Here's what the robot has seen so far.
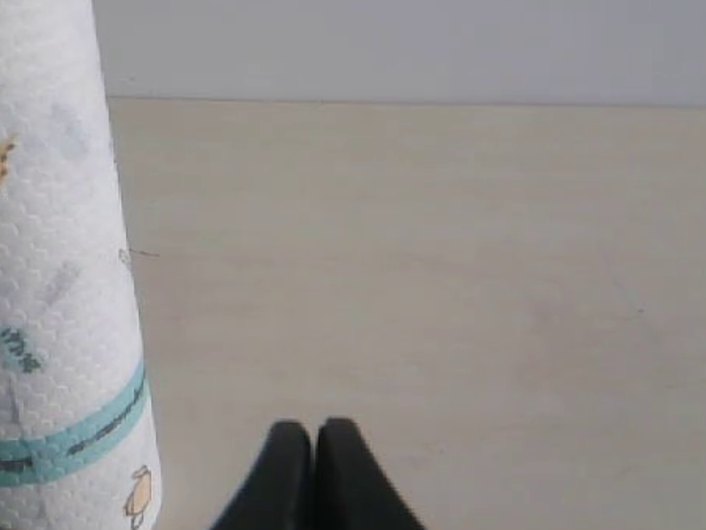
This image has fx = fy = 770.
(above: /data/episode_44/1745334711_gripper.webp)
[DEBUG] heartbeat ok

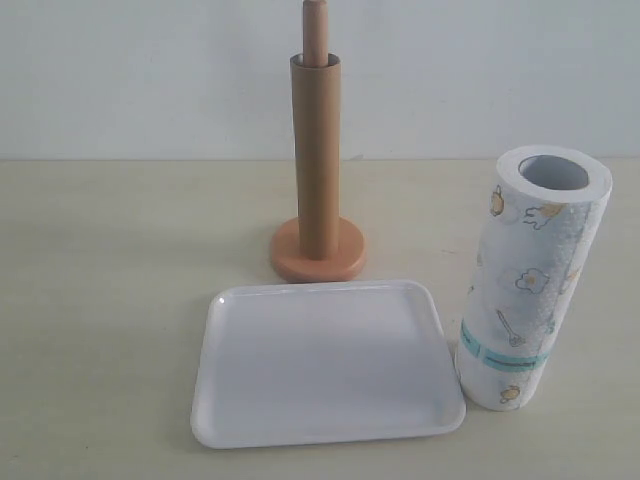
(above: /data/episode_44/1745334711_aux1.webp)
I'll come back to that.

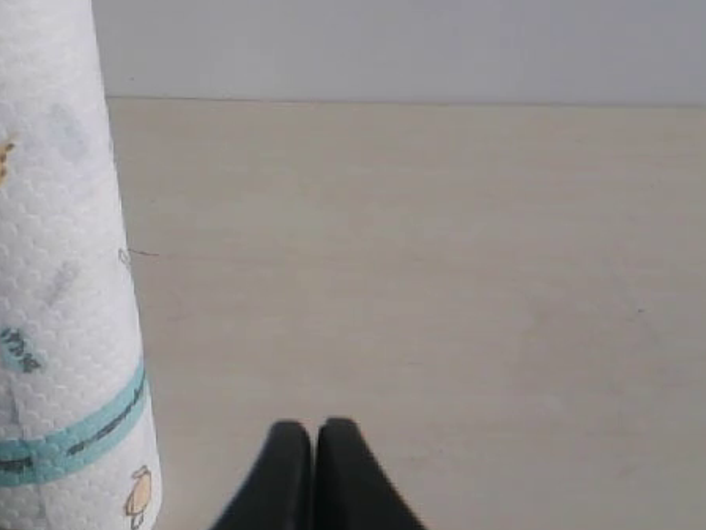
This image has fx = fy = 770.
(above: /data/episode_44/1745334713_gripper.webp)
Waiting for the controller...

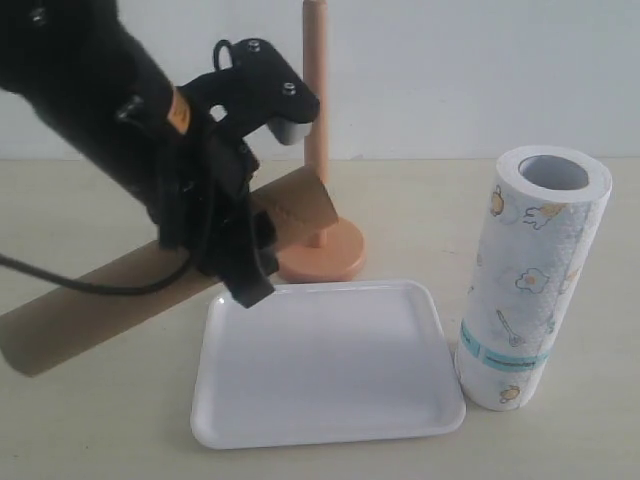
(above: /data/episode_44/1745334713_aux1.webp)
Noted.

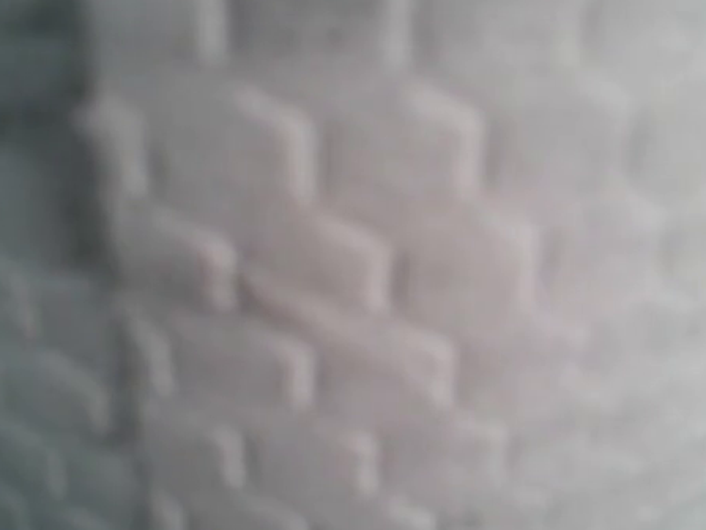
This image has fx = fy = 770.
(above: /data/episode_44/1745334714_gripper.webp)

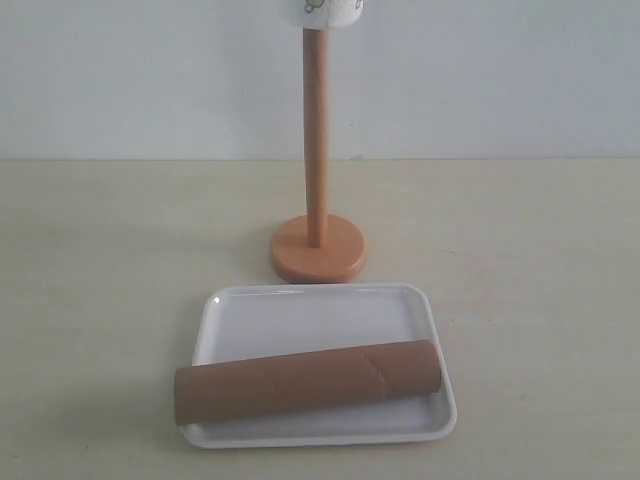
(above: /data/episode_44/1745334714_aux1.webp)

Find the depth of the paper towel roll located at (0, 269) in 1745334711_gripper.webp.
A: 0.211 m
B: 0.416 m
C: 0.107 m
A
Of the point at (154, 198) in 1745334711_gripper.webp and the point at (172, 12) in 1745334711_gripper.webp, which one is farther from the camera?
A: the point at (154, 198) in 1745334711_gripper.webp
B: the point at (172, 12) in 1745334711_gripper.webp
B
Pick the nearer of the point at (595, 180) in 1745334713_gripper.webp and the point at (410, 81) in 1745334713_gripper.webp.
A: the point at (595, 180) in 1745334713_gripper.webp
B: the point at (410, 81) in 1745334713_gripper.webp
A
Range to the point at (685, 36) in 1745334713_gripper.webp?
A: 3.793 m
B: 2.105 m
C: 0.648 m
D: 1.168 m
C
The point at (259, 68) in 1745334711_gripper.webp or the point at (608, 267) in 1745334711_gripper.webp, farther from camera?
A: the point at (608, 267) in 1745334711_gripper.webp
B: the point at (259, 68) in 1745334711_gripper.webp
B
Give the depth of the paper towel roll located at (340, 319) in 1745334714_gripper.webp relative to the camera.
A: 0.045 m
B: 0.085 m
A
